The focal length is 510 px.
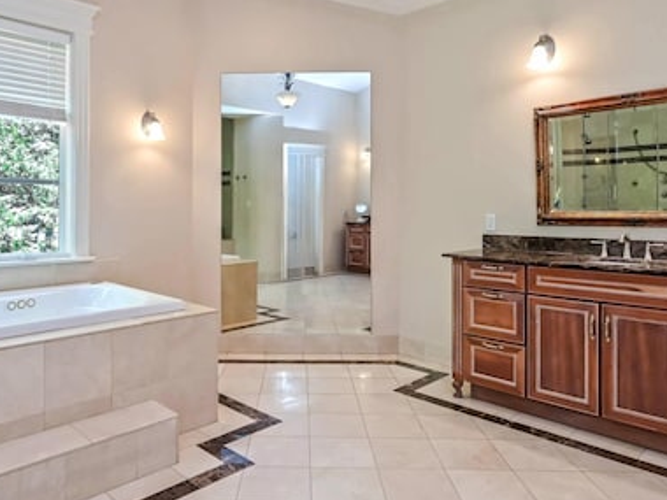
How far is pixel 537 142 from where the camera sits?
344 cm

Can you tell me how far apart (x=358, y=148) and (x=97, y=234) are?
570cm

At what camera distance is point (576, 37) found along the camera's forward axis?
325 cm

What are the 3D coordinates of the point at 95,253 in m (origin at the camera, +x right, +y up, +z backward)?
(-1.66, -0.02, -3.41)

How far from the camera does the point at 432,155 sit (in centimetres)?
401

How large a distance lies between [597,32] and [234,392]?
3.20 m

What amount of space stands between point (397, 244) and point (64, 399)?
8.96 ft

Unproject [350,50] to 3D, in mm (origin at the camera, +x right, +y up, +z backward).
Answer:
(125, 1642, -4075)

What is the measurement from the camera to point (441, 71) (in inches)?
153

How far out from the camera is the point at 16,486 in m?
1.94

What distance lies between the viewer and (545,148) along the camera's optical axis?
11.2 feet

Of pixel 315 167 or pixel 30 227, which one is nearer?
pixel 30 227

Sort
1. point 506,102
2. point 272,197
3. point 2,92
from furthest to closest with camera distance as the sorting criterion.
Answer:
point 272,197 > point 506,102 > point 2,92

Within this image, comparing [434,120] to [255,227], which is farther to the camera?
[255,227]

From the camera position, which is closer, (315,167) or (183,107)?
(183,107)

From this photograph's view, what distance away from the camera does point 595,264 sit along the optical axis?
9.51ft

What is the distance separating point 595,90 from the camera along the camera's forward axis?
3.21 metres

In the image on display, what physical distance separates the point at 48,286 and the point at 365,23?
10.2 ft

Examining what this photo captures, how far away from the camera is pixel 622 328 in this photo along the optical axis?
2.78 m

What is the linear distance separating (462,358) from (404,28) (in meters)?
2.57

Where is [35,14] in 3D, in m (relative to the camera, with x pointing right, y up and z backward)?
(-1.89, 1.49, -2.95)

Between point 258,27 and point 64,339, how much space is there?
2.87 metres

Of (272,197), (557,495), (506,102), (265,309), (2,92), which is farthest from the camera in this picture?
(272,197)
